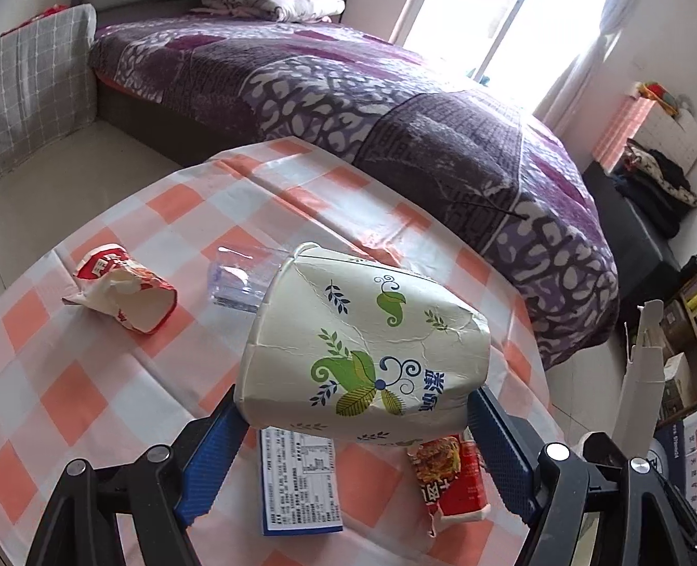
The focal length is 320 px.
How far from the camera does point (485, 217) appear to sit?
1.567 feet

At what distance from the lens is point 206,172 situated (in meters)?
0.386

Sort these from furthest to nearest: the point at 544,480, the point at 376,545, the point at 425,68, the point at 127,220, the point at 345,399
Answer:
1. the point at 425,68
2. the point at 127,220
3. the point at 376,545
4. the point at 345,399
5. the point at 544,480

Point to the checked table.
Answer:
[79,388]

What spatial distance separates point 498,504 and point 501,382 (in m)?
0.135

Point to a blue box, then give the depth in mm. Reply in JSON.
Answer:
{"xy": [300, 476], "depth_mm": 195}

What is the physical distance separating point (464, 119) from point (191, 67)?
641 mm

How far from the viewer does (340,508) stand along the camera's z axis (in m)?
0.202

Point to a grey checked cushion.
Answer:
(12, 107)

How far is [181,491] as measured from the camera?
60 mm

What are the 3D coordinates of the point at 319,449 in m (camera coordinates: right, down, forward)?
(-0.022, 0.122, 0.213)

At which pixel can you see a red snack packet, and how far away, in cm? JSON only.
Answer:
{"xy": [451, 476], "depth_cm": 20.1}

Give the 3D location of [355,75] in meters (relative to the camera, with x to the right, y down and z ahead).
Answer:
(0.011, -0.459, 0.598)

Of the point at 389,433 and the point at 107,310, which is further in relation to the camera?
the point at 107,310

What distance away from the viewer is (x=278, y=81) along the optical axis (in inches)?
20.38

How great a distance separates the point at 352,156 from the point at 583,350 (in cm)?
95.7

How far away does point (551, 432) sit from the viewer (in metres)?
0.297

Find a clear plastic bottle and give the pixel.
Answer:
[240,279]

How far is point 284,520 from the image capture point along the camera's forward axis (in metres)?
0.170

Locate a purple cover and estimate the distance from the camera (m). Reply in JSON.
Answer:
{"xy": [391, 118], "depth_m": 0.496}

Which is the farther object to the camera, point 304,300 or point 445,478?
point 445,478

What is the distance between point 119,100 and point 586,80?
2597mm

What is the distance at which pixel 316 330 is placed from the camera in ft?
0.347
